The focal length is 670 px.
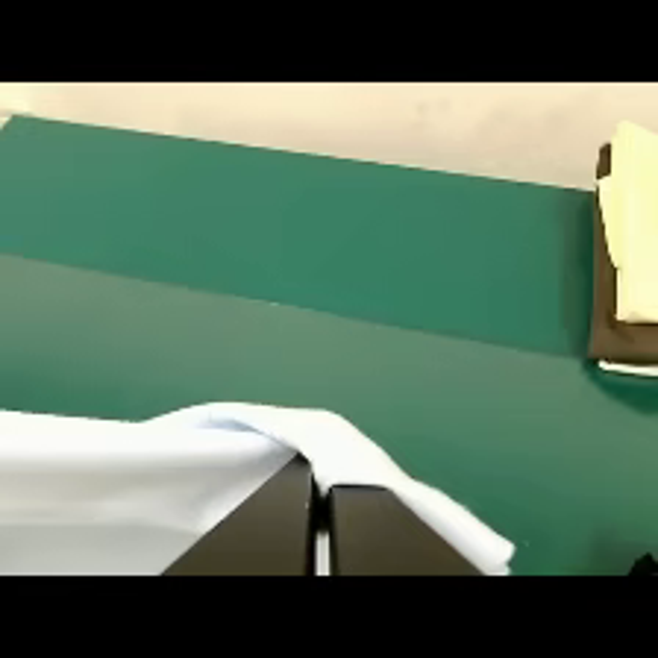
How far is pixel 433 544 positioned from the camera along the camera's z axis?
11.2 centimetres

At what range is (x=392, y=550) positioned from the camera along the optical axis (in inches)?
4.33

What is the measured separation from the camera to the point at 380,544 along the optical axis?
0.11 meters

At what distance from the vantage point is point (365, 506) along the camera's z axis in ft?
0.42

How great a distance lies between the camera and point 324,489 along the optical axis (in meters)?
0.15

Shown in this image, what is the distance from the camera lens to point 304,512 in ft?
0.42

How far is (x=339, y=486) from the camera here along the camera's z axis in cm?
14.1
